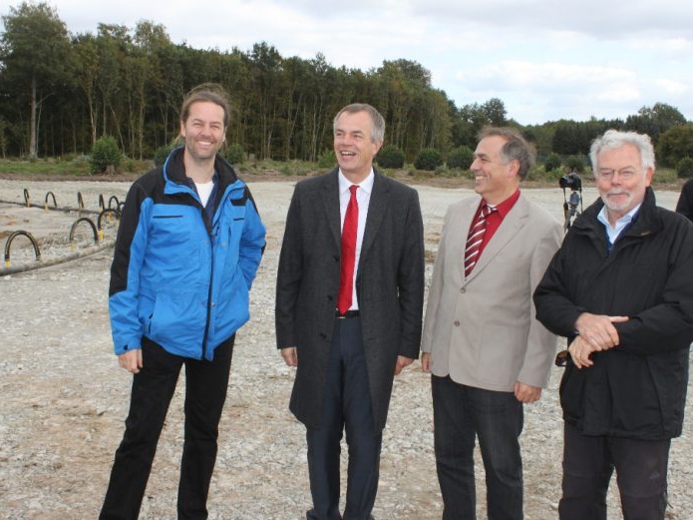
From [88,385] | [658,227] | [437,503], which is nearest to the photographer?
[658,227]

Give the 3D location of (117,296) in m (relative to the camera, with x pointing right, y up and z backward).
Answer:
(-0.98, -0.16, -2.91)

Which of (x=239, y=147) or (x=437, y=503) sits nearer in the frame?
(x=437, y=503)

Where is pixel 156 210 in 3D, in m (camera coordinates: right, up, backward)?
(-0.82, 0.21, -2.92)

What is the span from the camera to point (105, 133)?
45.9 metres

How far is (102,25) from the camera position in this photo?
58734mm

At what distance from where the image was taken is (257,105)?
181 feet

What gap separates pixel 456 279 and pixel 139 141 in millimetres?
49632

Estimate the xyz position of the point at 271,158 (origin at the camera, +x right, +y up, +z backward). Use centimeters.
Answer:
(-632, 859, -5722)

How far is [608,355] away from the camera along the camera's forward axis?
256cm

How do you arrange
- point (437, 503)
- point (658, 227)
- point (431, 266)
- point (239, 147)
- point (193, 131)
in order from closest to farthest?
point (658, 227) → point (193, 131) → point (437, 503) → point (431, 266) → point (239, 147)

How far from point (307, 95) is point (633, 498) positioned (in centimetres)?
5679

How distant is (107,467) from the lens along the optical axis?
160 inches

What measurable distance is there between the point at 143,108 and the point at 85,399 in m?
46.0

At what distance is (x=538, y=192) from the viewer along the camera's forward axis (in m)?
31.6

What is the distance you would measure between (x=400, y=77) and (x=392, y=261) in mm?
71629

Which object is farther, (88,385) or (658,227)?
(88,385)

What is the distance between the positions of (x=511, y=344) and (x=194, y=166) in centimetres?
161

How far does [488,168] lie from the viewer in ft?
9.63

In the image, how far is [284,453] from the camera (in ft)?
14.3

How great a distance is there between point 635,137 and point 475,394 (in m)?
1.25

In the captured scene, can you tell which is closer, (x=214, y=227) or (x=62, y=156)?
(x=214, y=227)

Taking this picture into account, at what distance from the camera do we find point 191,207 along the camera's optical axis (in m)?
2.98
